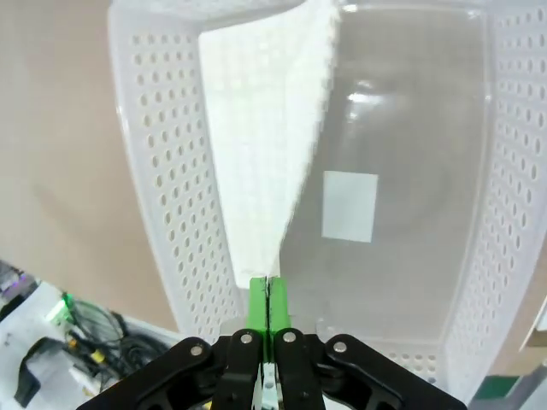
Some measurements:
Q: depth of the white label located at (349, 207)
A: 2.3 inches B: 15.4 inches C: 8.1 inches D: 4.3 inches
A: C
Q: depth of the spot at (81, 221)
A: 12.5 inches B: 6.3 inches
A: A
Q: depth of the white perforated basket located at (161, 178)
A: 6.9 inches B: 4.5 inches
A: A
Q: depth of the spot at (287, 81)
A: 7.2 inches B: 26.5 inches C: 13.8 inches
A: A
Q: depth of the spot at (420, 303)
A: 86.2 inches B: 18.7 inches C: 40.1 inches D: 8.7 inches
A: D
Q: depth of the spot at (121, 301)
A: 3.3 inches B: 14.2 inches C: 6.8 inches
A: B
Q: Need depth of the spot at (293, 51) from the camera.
A: 6.8 inches B: 1.7 inches C: 2.7 inches D: 4.3 inches
A: A
